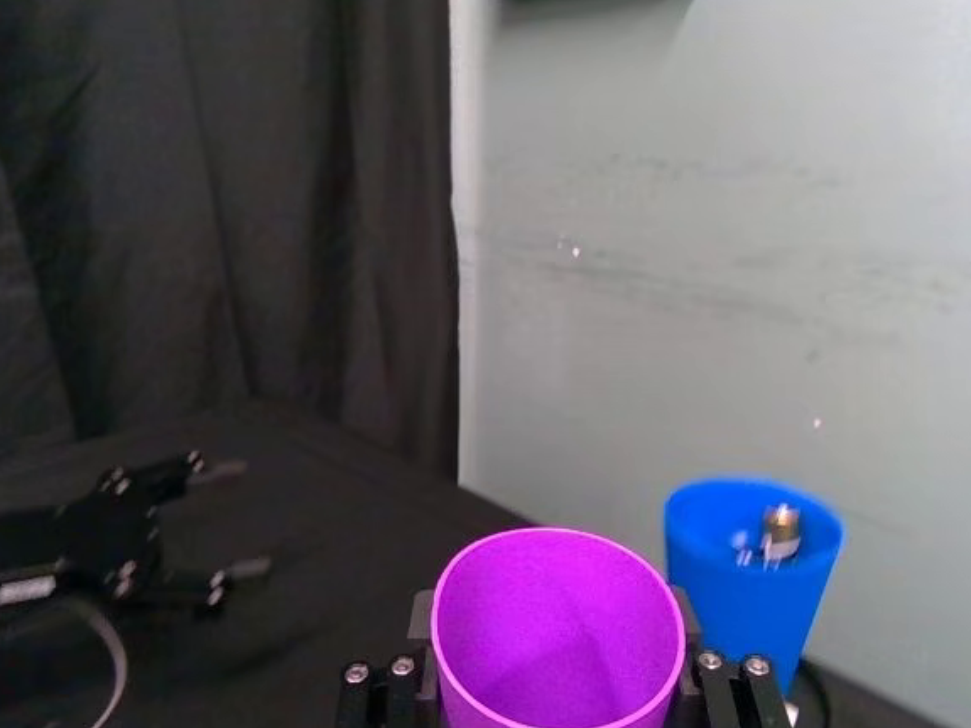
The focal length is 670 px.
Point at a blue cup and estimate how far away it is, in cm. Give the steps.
Pixel: (755, 607)
Opposite edges: (666, 545), (819, 601)
Apparent size = √((819 − 666)² + (601 − 545)²) = 163 px
Actual size ≈ 5.4 cm
Distance from the camera = focal length × actual size ÷ apparent size = 670 × 5.4 ÷ 163 = 22.2 cm
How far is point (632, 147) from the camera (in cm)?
75.1
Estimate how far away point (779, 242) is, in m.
0.665
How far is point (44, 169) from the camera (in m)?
0.658
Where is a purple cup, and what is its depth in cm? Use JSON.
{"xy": [556, 629], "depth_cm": 16.9}
